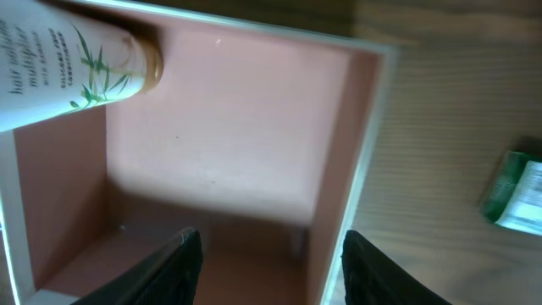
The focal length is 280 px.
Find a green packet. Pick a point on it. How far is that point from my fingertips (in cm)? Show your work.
Where the fingertips would meet: at (267, 252), depth ≈ 9.5 cm
Green packet: at (512, 196), depth ≈ 19.4 cm
Ahead = object depth - fingertip depth = 19.4 - 9.5 = 9.9 cm
Right of the fingertips ≈ 17.5 cm
Down from the fingertips ≈ -0.3 cm
Distance = √(ahead² + right² + down²) = √(9.9² + 17.5² + (-0.3)²) = 20.1 cm
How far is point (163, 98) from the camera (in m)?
0.220
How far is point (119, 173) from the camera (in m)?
0.242
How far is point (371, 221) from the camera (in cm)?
23.6
